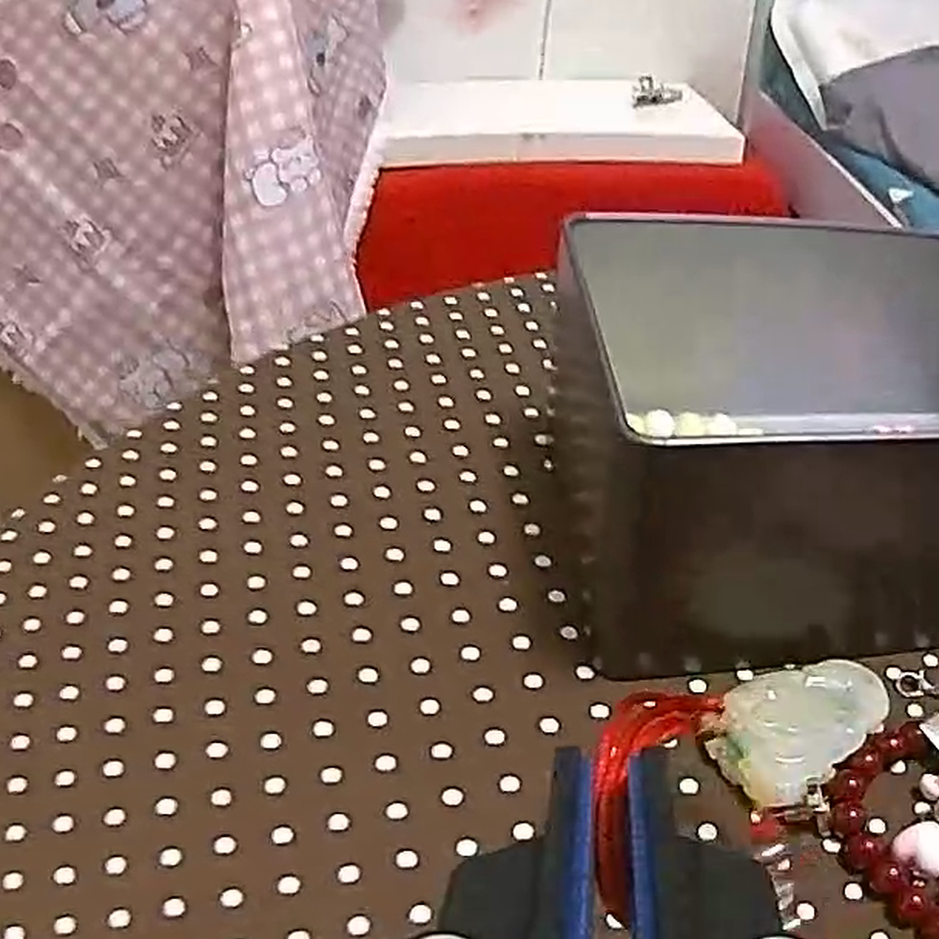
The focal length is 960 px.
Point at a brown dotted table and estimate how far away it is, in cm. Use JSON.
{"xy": [173, 760], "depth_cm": 18.5}
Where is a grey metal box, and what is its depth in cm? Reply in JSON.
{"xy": [851, 452], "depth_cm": 17.6}
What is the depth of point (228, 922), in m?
0.159
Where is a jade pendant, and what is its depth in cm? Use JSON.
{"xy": [797, 722], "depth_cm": 20.0}
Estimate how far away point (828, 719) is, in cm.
20.1
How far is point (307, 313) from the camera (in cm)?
86.2
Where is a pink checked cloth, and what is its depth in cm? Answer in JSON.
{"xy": [96, 97], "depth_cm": 73.2}
